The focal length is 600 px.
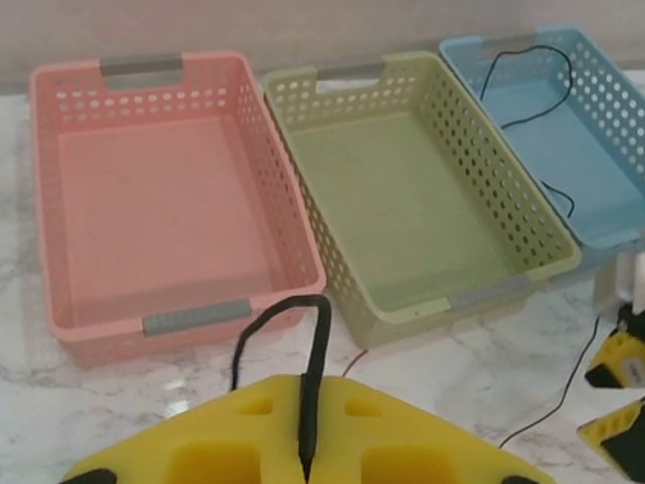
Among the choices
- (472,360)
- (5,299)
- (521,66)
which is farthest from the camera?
(521,66)

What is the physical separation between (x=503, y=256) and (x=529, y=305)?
56 millimetres

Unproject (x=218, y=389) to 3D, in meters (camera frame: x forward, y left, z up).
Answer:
(0.495, 0.086, -0.122)

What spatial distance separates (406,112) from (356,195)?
0.148 m

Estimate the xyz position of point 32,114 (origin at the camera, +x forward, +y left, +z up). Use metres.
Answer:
(0.518, 0.257, 0.114)

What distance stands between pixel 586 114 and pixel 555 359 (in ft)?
1.139

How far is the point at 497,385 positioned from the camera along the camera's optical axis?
1.775 ft

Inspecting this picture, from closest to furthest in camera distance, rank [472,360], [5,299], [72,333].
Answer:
[72,333] → [5,299] → [472,360]

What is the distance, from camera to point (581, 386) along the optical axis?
554mm

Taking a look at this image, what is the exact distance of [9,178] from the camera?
57.5cm

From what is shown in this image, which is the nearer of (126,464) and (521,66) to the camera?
(126,464)

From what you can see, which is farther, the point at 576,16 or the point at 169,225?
the point at 576,16

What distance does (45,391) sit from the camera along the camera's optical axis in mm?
469

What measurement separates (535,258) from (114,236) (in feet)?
1.317

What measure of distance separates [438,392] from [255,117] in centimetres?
31.4

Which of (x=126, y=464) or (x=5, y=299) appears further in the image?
(x=5, y=299)

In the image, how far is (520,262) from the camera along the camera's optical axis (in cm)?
60.2

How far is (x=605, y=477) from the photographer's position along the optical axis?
0.510m

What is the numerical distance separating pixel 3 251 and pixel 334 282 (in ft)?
0.987

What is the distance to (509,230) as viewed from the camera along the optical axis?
23.93 inches

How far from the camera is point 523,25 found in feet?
2.569

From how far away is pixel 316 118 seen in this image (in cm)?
66.6

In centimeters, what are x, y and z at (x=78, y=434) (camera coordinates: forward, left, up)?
(45.6, 18.8, -14.8)
